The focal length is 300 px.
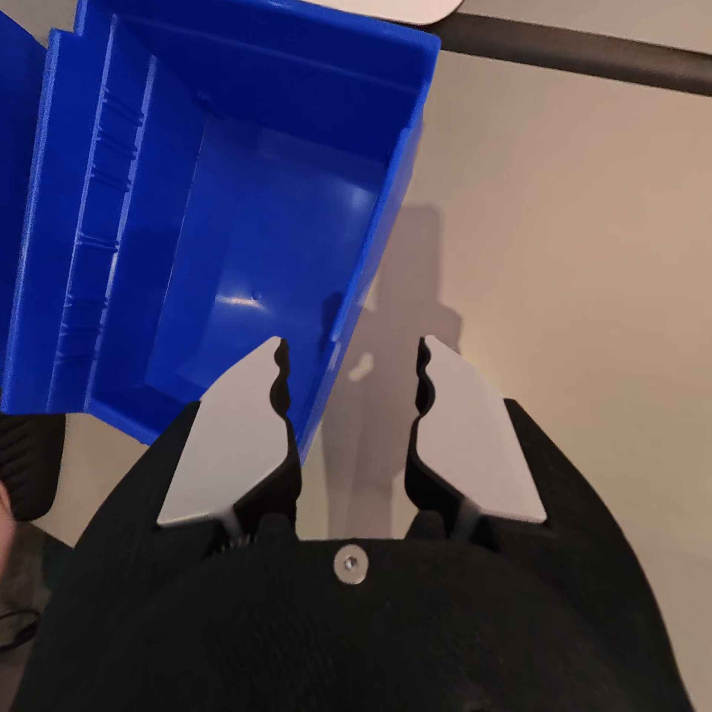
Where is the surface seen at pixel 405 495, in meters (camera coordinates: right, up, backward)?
(0.043, -0.123, -0.262)

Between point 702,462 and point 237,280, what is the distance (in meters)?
0.38

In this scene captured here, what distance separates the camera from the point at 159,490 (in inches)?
2.58

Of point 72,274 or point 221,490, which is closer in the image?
point 221,490

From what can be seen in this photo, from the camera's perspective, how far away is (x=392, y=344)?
248mm

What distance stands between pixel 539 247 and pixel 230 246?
0.25 meters

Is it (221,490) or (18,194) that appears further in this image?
(18,194)

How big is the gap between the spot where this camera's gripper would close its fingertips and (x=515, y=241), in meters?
0.16

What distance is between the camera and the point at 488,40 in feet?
0.68

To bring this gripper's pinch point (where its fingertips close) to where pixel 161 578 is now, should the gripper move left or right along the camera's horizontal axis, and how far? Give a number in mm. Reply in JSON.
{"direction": "left", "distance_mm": 32}

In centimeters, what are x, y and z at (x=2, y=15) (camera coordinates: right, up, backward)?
(-24.7, 23.8, -20.8)

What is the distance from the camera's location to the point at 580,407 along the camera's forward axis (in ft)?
0.73

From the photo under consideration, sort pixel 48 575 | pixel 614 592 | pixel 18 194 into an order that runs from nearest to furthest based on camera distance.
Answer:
pixel 614 592 < pixel 18 194 < pixel 48 575

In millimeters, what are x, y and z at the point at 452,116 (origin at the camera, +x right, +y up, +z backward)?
(70, 174, -218)

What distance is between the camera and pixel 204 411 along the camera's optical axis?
87mm

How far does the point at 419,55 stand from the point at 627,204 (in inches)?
6.78

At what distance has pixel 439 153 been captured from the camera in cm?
22.2

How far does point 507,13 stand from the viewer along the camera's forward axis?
20.3cm

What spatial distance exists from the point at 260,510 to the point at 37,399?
0.27 meters

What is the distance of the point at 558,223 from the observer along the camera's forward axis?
211 mm

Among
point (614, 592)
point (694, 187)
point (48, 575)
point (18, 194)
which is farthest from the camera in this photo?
point (48, 575)

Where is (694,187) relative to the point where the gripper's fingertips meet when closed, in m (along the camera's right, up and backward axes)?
(0.219, 0.102, -0.047)

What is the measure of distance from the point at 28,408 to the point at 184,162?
0.23m

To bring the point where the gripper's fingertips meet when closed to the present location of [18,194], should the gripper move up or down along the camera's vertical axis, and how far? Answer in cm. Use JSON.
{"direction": "up", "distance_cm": 13.3}

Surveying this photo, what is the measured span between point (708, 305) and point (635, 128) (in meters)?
0.13

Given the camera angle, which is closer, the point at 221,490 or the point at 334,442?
the point at 221,490

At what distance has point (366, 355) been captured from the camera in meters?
0.25
